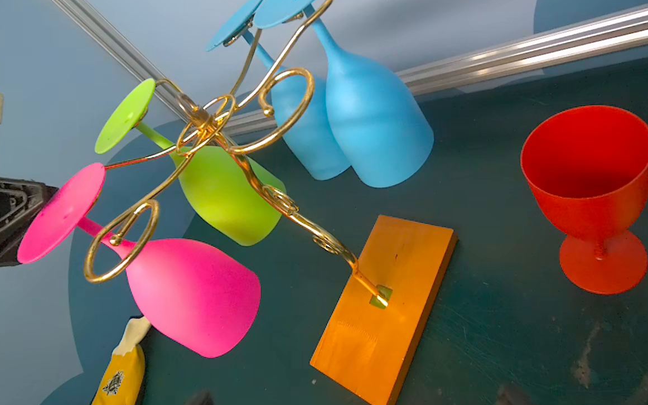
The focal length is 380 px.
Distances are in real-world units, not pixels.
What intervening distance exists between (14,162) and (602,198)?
0.92 meters

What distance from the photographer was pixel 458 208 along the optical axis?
503mm

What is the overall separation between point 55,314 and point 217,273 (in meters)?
0.67

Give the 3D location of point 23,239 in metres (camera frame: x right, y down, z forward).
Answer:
(-0.211, 0.025, 0.279)

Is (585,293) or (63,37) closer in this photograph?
(585,293)

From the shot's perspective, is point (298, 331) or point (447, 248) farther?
point (298, 331)

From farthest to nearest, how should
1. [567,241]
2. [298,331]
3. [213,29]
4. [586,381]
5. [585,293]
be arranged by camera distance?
[213,29]
[298,331]
[567,241]
[585,293]
[586,381]

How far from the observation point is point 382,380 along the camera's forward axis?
42.0cm

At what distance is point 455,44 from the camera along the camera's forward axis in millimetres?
558

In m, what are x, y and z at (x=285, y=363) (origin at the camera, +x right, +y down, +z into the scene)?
(-0.051, 0.210, 0.531)

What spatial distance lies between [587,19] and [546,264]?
0.30 metres

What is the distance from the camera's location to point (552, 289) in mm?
383

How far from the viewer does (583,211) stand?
26.3 cm

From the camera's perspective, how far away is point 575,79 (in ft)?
1.65

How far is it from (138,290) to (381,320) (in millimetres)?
281

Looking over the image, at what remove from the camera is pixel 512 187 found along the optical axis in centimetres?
47.2

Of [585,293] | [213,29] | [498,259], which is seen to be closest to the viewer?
[585,293]

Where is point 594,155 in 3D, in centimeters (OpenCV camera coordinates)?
(23.0, -3.7, 30.5)

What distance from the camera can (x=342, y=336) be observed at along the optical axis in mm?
483

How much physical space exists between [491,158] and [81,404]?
0.91m

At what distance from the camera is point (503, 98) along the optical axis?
0.56 m

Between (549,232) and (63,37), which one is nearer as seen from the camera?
(549,232)

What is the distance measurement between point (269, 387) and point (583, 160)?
45.8 cm
